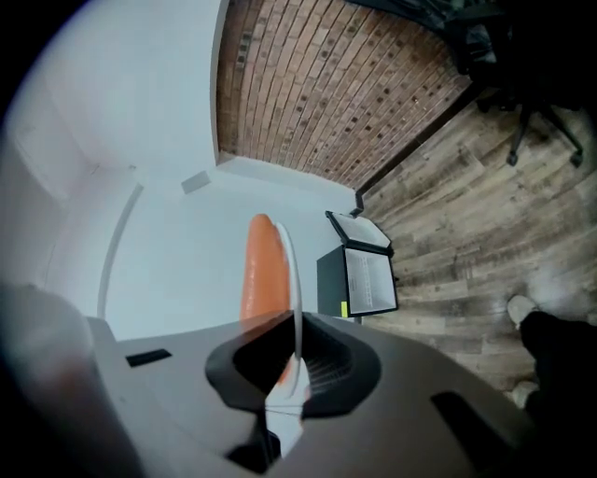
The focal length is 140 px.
Under 1400 millimeters from the camera, the surface at 429,231? (Y/N)
Y

What's the distance from my viewpoint to the surface at 395,326 (mm)? A rough figure will do.
784

Let me know the depth of the surface at 389,208. (in mm) A rough figure will do.
1046

How far does the camera sit from the surface at 265,176 (mm)? A rough figure will do.
1058

How far does the camera sit from the surface at 224,205 (mm)? A rough figure will do.
1011

